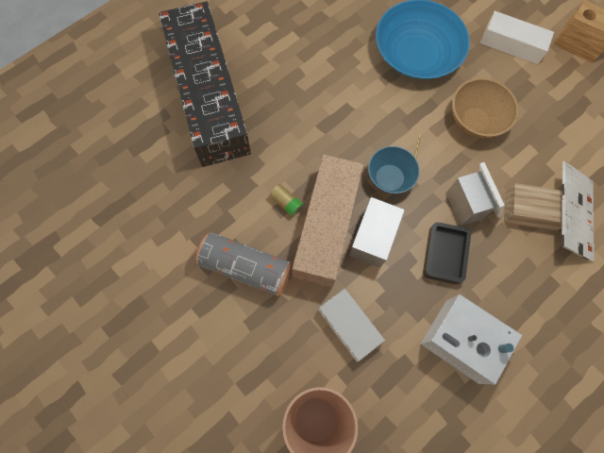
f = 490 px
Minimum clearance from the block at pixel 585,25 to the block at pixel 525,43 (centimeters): 1.9
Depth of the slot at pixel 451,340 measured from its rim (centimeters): 2.0
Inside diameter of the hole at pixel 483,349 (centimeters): 2.0
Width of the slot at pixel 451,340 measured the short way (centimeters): 1.0
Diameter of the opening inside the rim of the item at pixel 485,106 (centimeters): 10.0
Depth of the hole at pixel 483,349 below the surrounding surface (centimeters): 2.4
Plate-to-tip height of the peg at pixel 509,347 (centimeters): 2.3
